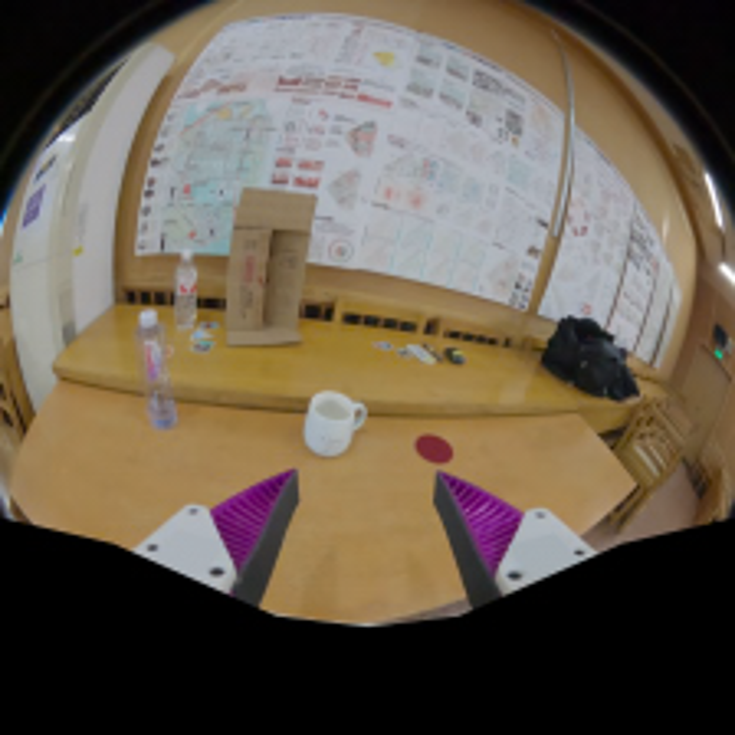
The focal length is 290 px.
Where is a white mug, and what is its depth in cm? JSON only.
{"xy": [333, 421], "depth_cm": 47.2}
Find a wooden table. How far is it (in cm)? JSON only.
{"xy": [198, 461], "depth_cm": 42.3}
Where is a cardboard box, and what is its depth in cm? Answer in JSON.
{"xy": [270, 264], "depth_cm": 74.6}
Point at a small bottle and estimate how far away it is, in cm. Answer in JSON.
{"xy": [188, 303], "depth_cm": 67.5}
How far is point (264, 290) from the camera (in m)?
0.73
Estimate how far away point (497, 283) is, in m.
1.10
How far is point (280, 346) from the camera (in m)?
0.76
